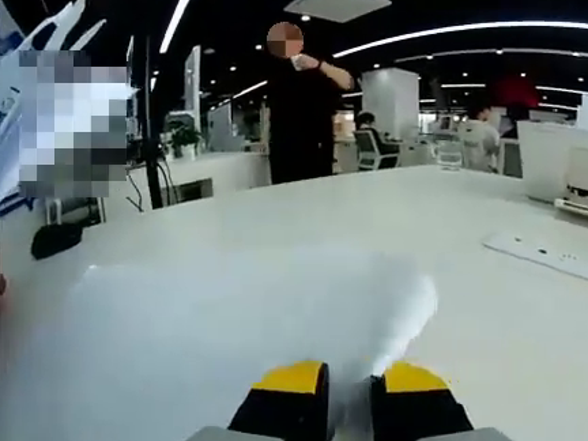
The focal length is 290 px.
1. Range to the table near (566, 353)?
3.3 in
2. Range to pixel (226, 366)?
4.9 in
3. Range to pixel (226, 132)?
139.8 in
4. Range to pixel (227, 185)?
75.2 in
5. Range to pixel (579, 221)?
10.5 in
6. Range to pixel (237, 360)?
5.1 in
